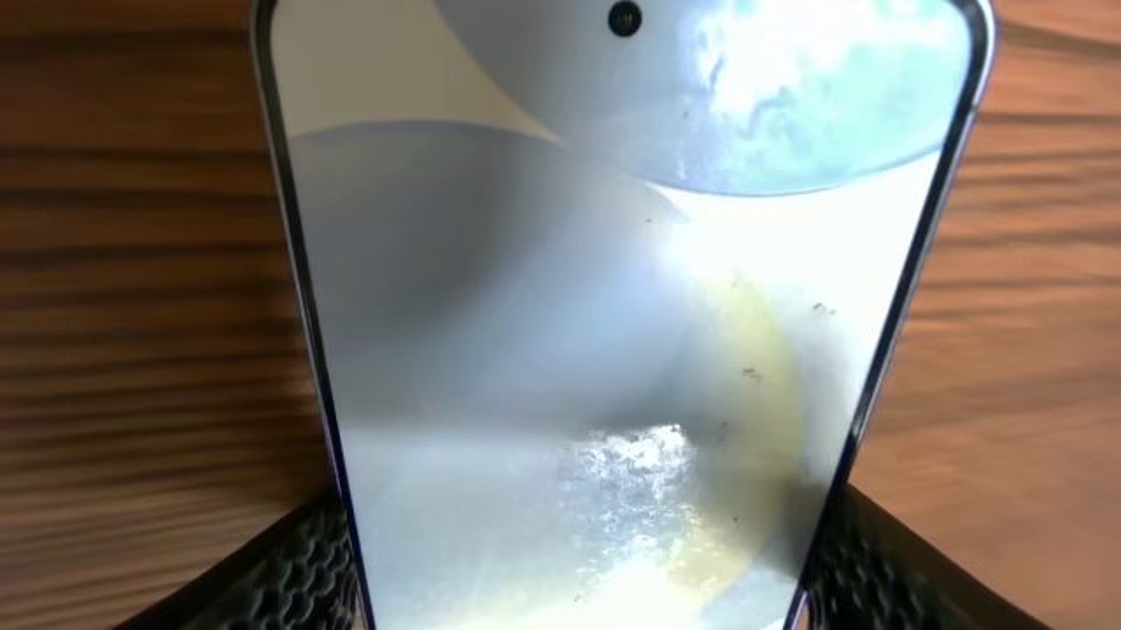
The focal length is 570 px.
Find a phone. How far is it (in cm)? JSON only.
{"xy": [613, 189], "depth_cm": 6.1}
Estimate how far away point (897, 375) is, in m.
0.113
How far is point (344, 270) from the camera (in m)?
0.065
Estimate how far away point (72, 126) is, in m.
0.065
